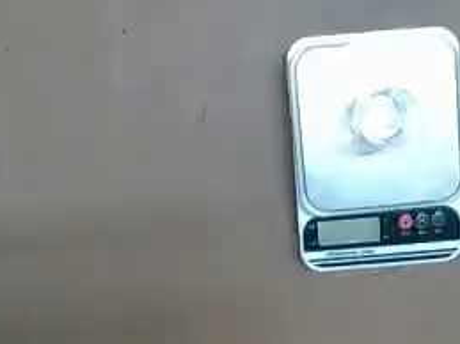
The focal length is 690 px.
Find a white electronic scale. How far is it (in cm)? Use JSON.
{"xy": [379, 233], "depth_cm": 60.8}
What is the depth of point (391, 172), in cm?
59.0
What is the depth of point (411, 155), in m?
0.585
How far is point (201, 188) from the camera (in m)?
0.620
